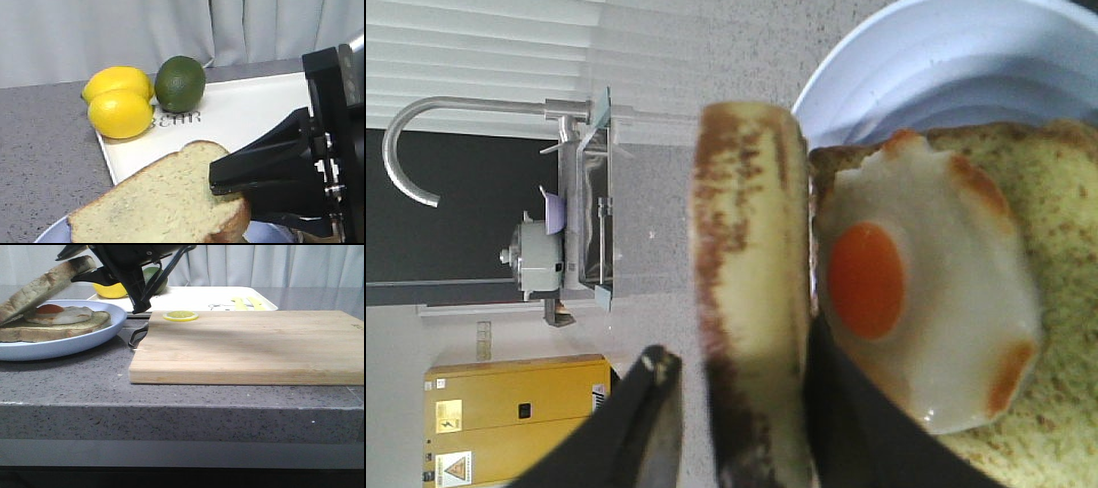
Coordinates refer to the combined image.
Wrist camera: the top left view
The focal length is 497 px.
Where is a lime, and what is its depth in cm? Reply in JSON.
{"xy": [180, 81], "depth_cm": 62.2}
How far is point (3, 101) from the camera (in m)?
0.705
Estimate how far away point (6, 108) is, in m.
0.687
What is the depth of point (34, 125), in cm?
64.4
